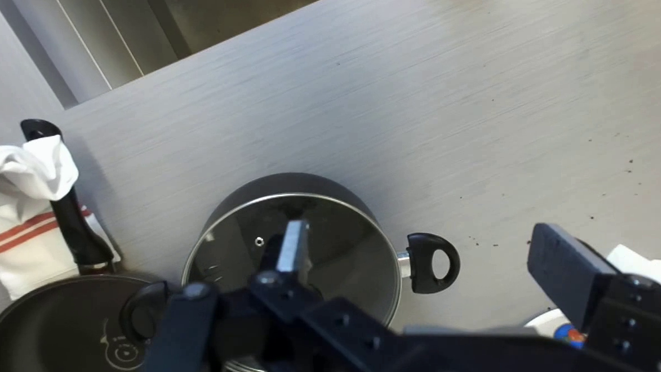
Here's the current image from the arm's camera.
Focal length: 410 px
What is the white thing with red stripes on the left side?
It is a cloth, like a kitchen towel.
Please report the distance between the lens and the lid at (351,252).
48.5 centimeters
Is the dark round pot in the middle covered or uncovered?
Covered with a lid
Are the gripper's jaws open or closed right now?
Open, jaws apart
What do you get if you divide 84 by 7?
Dividing 84 by 7 gives 12.
